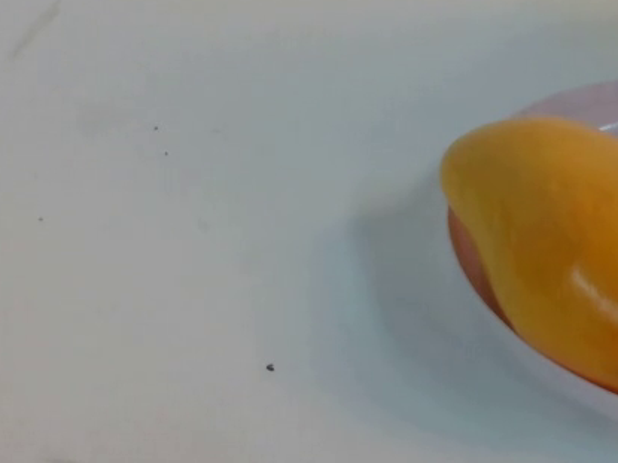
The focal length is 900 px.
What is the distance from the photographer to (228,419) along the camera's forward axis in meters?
0.270

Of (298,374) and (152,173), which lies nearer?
(298,374)

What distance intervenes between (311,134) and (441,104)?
59 mm

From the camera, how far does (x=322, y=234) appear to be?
0.331 meters

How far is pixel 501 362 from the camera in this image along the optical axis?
0.913ft

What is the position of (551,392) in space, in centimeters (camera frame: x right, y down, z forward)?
(7.3, 4.9, 26.7)

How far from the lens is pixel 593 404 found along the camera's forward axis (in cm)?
25.5

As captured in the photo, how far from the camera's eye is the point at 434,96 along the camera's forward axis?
39.6cm

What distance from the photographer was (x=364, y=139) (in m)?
0.375

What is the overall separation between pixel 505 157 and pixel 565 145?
0.018 metres

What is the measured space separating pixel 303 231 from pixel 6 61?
0.625ft

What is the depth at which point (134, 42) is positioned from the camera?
0.447 meters

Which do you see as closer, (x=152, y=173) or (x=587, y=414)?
(x=587, y=414)

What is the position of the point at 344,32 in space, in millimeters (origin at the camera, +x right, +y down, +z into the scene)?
(17, -96, 443)

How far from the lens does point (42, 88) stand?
0.419 m

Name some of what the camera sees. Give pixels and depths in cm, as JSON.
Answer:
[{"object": "orange mango", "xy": [602, 255], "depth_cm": 22.9}]

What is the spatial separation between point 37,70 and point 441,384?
0.257 metres
